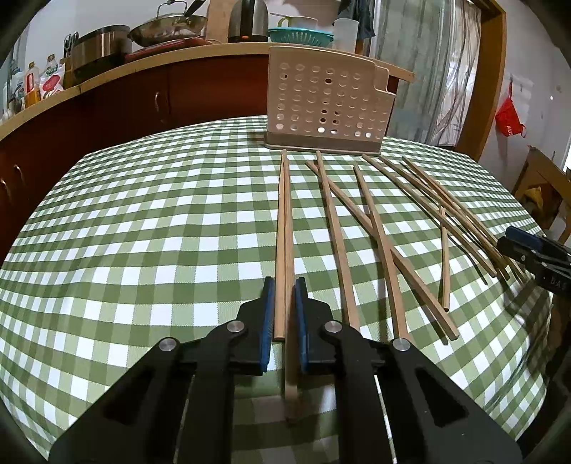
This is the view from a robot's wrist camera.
Measure the green-and-white checked tablecloth at pixel 142,232 to the spot at 415,264, straight line. Answer in mm.
About 223 mm.
What's farther from the viewpoint: the spot at 169,328 or the green-and-white checked tablecloth at pixel 142,232?
The green-and-white checked tablecloth at pixel 142,232.
What distance is the spot at 145,346 from the camera at? Answer in mm.
About 93 mm.
